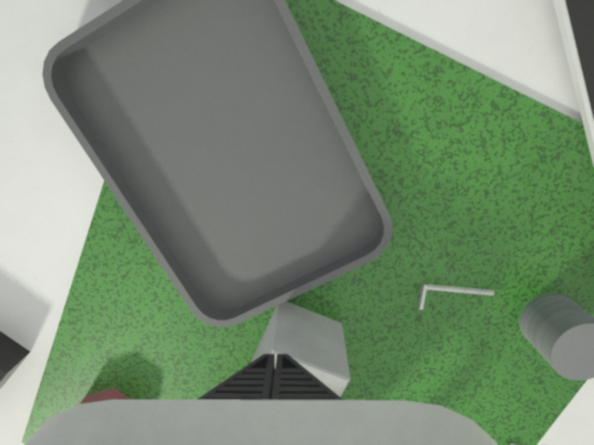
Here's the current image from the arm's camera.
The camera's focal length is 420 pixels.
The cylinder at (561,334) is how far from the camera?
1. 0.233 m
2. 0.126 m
1
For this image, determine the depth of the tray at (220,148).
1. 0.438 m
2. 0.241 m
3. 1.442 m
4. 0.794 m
2
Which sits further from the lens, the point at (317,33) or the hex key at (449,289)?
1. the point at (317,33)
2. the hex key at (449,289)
2
